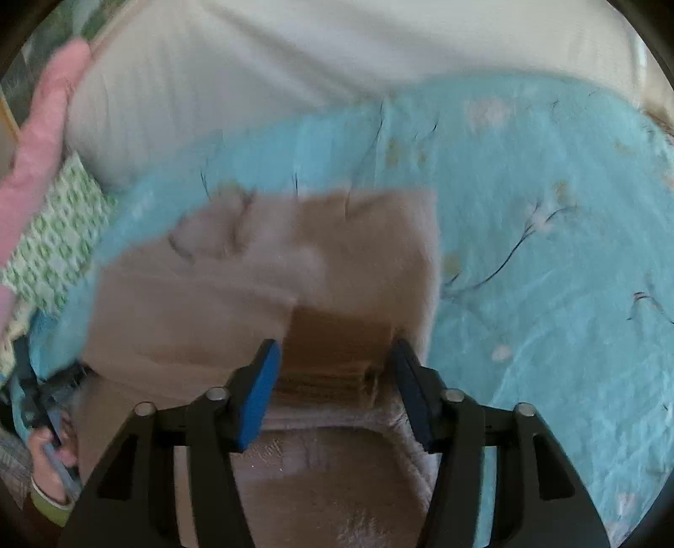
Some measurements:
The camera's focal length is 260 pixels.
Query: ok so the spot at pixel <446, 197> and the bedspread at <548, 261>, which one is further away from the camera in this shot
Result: The spot at pixel <446, 197>.
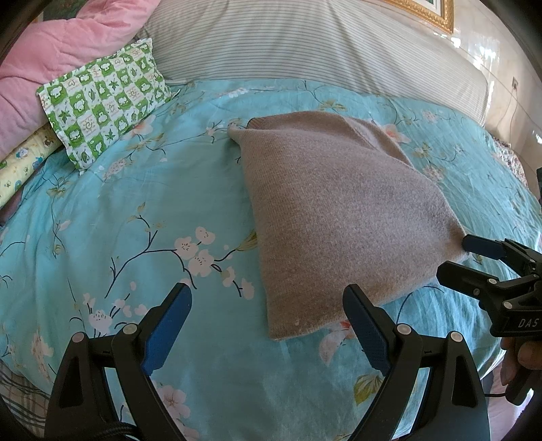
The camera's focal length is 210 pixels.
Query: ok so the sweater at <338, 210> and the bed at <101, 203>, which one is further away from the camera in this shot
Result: The bed.
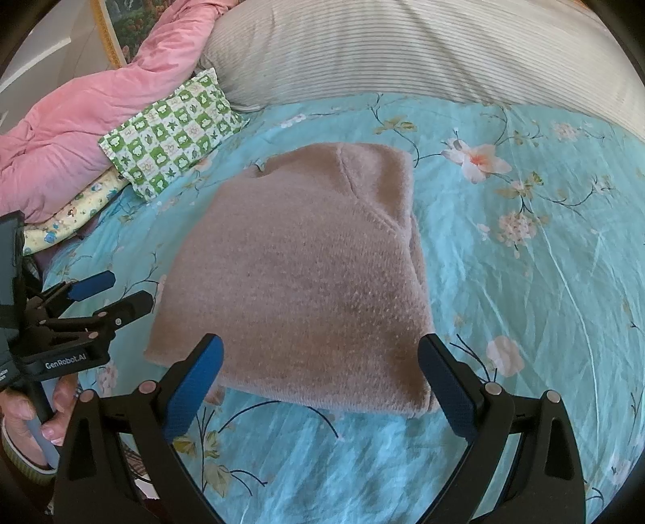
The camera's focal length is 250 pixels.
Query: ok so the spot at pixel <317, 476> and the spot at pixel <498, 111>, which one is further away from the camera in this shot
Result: The spot at pixel <498, 111>.
